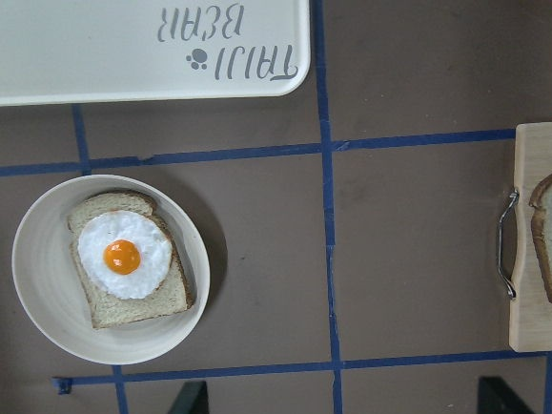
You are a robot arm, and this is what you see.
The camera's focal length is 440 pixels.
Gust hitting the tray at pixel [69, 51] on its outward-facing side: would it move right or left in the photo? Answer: right
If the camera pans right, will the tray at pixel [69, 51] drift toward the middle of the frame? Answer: no
